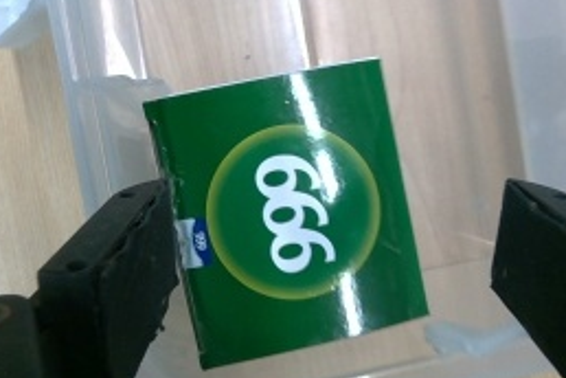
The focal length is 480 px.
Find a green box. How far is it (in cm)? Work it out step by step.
Pixel: (275, 146)
Edges: (260, 79), (318, 341)
Span in the image = √((318 − 260)² + (341 − 79)²) = 268 px
Real span ≈ 8.5 cm
Depth = focal length × real span ÷ span in the image = 480 × 8.5 ÷ 268 = 15.2 cm
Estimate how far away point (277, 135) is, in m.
0.149
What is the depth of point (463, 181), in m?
0.238
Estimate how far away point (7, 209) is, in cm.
21.3
